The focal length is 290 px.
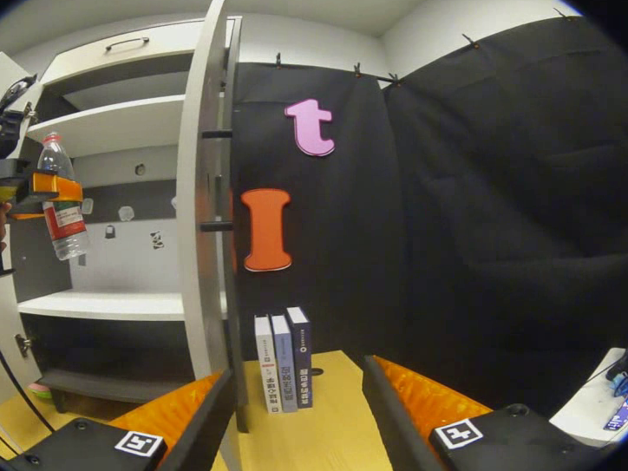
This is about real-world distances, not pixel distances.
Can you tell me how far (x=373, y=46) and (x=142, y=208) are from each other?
1.846 metres

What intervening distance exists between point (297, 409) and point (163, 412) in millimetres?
652

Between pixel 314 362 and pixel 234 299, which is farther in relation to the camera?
pixel 314 362

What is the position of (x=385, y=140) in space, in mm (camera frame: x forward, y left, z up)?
(1091, -310, 461)

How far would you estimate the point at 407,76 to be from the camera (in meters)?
1.044

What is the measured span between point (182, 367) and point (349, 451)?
0.476 metres

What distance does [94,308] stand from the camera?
0.418 meters

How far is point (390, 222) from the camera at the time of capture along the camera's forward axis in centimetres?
105.6

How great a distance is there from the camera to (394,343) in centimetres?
103.2

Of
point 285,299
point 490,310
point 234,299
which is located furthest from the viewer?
point 285,299

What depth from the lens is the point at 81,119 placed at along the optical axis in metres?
0.405

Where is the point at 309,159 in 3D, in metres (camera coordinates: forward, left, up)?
(0.999, 0.014, 0.324)

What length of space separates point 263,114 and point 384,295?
3.018ft

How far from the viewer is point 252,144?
3.094 ft

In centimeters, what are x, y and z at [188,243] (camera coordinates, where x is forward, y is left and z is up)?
(20.6, 10.0, -0.6)

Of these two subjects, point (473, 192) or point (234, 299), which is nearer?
point (234, 299)

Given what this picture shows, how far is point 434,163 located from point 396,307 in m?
0.655

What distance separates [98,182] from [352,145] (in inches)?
36.52

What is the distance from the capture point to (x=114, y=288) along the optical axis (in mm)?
654

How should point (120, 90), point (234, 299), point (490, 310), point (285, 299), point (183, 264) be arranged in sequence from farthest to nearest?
point (285, 299) > point (490, 310) > point (120, 90) > point (234, 299) > point (183, 264)

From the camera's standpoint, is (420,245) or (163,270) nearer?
(163,270)

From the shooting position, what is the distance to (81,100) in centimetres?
49.4

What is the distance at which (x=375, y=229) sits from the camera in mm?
1041
